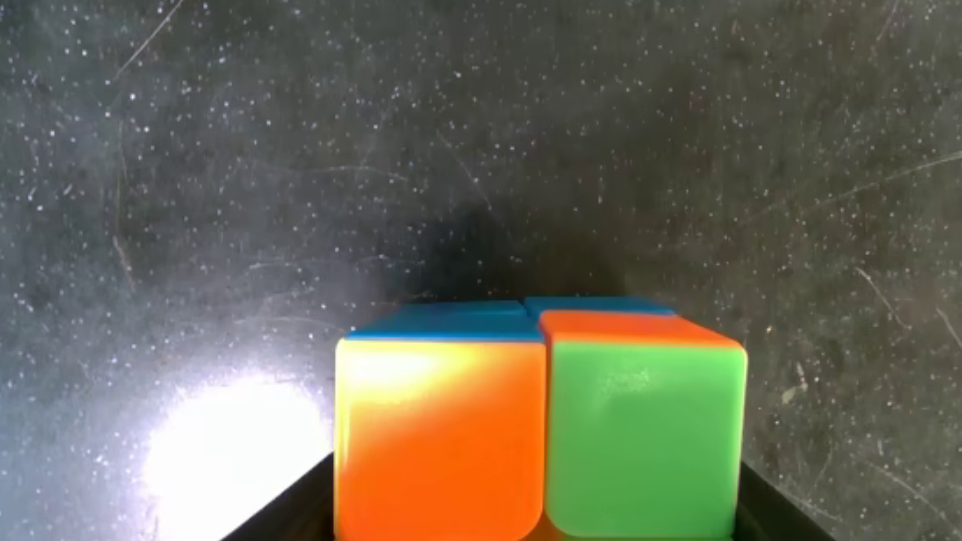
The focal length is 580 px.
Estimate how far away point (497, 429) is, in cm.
7.0
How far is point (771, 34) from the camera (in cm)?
11.7
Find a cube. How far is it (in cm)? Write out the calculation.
Position in the image: (643, 369)
Edge pixels: (550, 425), (741, 425)
Size in the image = 741 − 550 = 191 px
True size ≈ 2.5 cm
Distance = focal length × true size ÷ size in the image = 580 × 2.5 ÷ 191 = 7.6 cm
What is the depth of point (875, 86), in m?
0.12
